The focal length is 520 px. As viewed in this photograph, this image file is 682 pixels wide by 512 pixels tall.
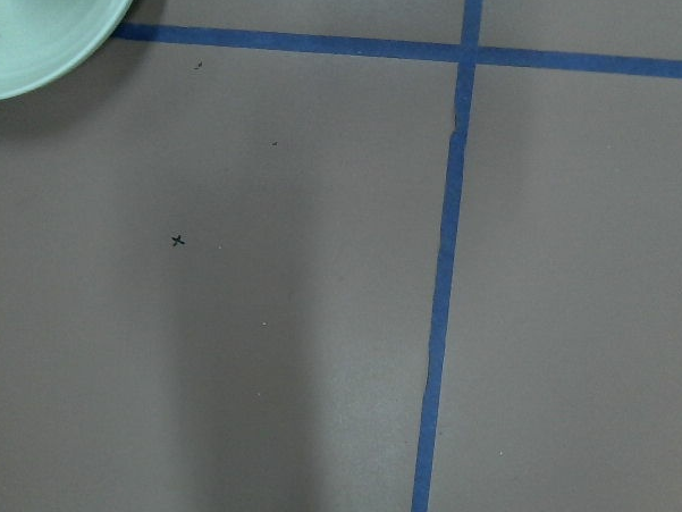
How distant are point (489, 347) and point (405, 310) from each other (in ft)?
0.186

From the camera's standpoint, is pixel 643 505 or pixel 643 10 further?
pixel 643 505

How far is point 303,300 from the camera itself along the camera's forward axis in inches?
12.86

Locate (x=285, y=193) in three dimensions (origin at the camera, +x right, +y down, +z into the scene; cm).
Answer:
(-3.4, -3.8, 32.1)

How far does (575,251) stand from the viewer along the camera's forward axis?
0.317 m

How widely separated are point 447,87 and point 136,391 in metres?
0.271

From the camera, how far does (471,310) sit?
12.72 inches

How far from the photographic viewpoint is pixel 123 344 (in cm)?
33.4

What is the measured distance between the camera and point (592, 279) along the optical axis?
318 mm

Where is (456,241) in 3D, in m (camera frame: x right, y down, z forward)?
(0.070, -0.009, 0.319)

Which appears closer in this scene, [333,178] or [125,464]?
[333,178]

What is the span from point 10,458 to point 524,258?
35.7cm

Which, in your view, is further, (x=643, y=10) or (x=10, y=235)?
(x=10, y=235)

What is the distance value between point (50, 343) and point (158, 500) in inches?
4.89

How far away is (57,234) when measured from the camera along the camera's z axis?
32.9 cm

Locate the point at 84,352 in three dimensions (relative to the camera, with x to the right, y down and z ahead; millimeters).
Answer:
(-165, 62, 335)

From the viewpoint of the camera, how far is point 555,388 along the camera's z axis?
326 millimetres

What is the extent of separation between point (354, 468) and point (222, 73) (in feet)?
0.851

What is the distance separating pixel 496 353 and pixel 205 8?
0.273 metres

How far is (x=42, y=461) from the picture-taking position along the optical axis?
343mm

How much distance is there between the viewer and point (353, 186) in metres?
0.319
